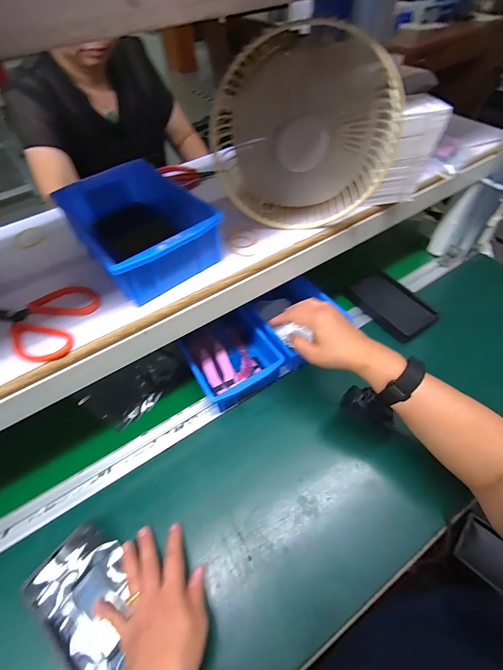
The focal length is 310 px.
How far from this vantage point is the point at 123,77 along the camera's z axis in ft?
2.438

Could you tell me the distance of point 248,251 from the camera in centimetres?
38.8

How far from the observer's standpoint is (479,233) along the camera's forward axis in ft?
2.093

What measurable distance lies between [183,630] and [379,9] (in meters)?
0.986

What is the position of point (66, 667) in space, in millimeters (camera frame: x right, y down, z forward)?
(-200, 360, 333)

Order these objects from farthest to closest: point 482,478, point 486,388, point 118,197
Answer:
1. point 486,388
2. point 118,197
3. point 482,478

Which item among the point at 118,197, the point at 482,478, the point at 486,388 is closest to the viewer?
the point at 482,478

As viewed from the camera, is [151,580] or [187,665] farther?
[151,580]

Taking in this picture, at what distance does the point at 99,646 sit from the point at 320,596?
0.261m

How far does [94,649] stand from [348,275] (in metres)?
0.675

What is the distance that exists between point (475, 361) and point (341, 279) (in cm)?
33.9

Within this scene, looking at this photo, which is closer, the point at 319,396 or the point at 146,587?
the point at 146,587

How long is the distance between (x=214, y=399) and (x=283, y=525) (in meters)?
0.190

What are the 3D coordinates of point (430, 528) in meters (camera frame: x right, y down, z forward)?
(0.235, 0.254, 0.403)

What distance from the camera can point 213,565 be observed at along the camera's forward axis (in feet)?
1.253

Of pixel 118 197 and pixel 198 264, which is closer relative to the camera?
pixel 198 264

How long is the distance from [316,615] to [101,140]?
1015 mm

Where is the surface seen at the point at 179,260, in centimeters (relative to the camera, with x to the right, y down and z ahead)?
(-7.9, -8.1, 33.5)

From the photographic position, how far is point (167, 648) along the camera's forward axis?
295mm

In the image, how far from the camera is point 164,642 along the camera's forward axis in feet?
0.981

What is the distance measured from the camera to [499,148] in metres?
0.517

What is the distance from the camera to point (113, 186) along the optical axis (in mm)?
414

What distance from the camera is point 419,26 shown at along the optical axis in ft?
6.397
